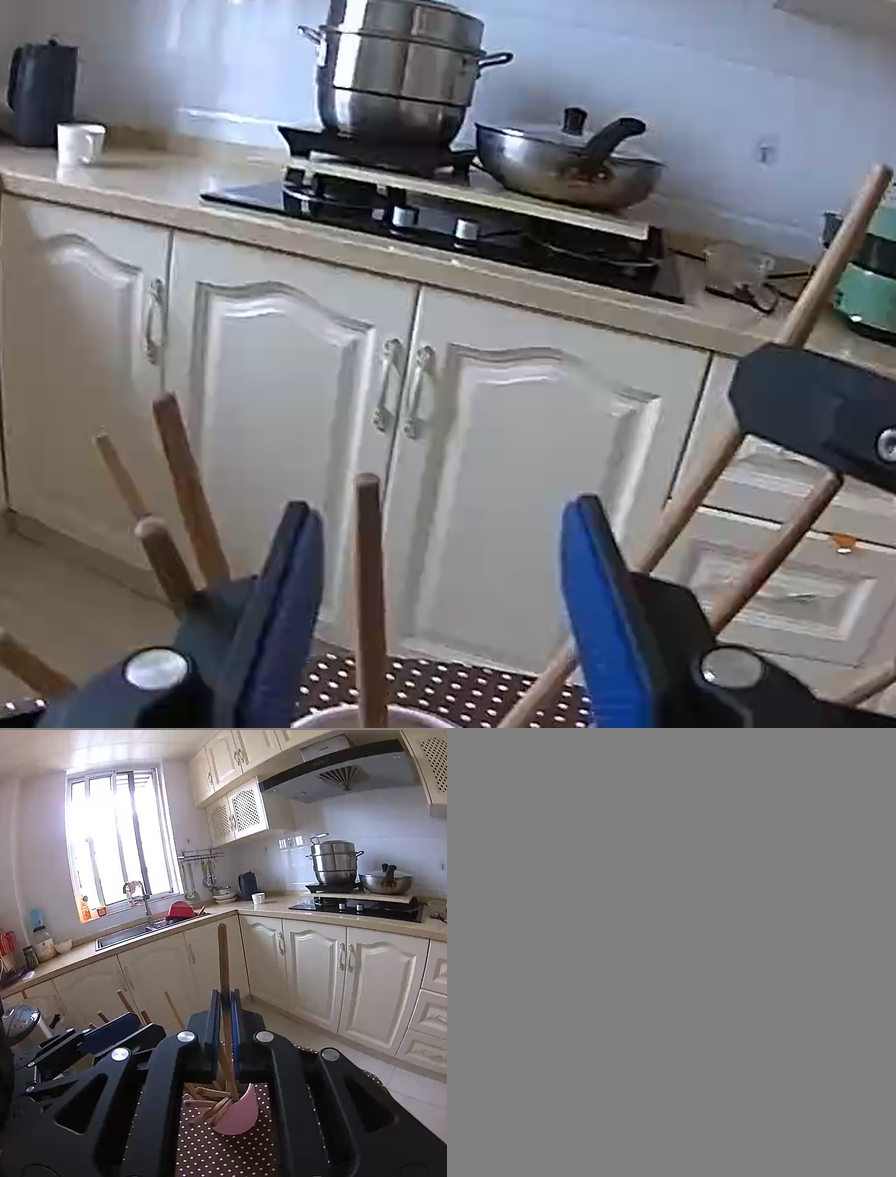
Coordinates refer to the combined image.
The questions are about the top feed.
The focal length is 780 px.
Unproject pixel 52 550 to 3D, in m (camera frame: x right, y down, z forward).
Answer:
(-0.740, 0.360, 1.294)

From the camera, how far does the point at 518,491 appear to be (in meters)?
1.073

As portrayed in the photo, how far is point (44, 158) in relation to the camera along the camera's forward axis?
1236 millimetres

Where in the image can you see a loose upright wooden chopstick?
(370, 681)

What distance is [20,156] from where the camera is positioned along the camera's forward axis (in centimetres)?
123.8

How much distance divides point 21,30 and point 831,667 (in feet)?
7.109

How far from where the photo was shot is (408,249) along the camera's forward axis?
1026 mm

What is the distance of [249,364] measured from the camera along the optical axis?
109.7 centimetres

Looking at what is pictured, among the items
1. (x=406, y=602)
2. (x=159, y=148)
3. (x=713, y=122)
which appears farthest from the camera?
(x=159, y=148)

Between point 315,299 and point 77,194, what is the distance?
1.401 ft

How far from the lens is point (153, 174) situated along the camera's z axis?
1240 millimetres

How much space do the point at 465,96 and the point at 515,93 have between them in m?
0.221

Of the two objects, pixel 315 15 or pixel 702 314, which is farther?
pixel 315 15

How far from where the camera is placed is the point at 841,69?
1.243m

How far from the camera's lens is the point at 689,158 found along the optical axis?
1366 mm

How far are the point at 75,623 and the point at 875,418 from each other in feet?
4.319

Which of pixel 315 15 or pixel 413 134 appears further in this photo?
pixel 315 15

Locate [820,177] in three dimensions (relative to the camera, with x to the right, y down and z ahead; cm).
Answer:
(70.9, -34.3, 131.2)
